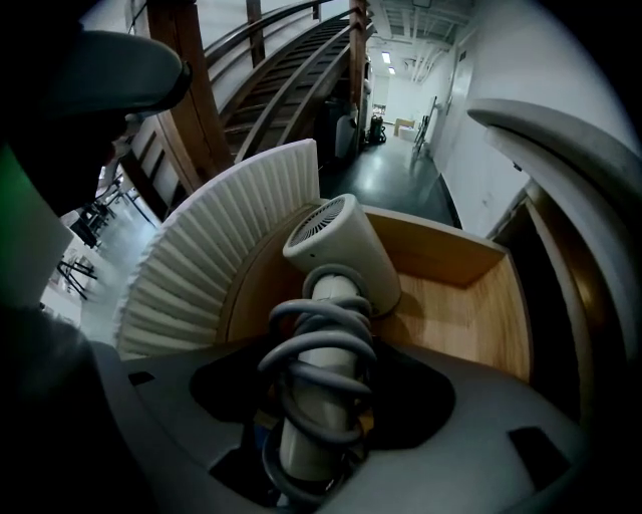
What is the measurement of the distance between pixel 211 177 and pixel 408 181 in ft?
6.10

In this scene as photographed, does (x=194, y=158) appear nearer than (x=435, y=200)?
Yes

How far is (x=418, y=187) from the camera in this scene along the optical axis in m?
1.40

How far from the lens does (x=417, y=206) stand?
1.18m

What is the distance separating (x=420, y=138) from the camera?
2276 mm

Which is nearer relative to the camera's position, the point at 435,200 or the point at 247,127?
the point at 247,127

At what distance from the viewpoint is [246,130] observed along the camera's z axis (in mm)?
937

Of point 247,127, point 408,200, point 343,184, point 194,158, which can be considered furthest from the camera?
point 343,184

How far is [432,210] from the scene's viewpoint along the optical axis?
1.14m

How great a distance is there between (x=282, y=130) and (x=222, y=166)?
2.387 feet

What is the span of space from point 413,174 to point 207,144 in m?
2.15

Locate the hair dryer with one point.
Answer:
(336, 247)

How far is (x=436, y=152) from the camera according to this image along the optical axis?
72.94 inches

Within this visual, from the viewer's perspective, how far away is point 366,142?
2.13 metres

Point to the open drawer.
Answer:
(471, 310)

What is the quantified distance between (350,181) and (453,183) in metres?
1.11

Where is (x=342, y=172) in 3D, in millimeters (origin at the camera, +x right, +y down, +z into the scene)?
(252, -1017, 1608)

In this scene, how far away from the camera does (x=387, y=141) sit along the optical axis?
9.358 feet

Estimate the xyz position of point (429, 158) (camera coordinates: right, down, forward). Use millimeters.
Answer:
(2058, -1914, 2165)
